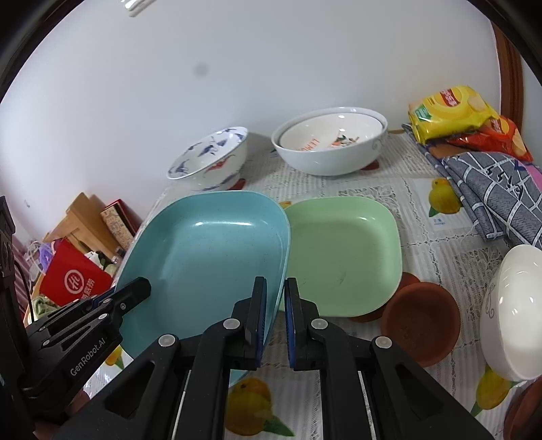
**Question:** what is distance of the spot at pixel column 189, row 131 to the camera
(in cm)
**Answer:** Around 43.3cm.

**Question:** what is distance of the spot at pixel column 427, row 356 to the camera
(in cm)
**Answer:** Around 10.6cm.

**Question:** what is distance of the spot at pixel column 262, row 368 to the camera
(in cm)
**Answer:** Around 16.5cm.

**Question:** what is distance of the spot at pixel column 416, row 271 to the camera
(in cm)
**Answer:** Around 17.4cm.

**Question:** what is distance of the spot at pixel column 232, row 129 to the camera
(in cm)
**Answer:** Around 40.3cm.

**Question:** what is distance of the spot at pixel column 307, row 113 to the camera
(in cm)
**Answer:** Around 37.1cm.

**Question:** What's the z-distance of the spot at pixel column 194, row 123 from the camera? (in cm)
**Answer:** That's 41.8cm.

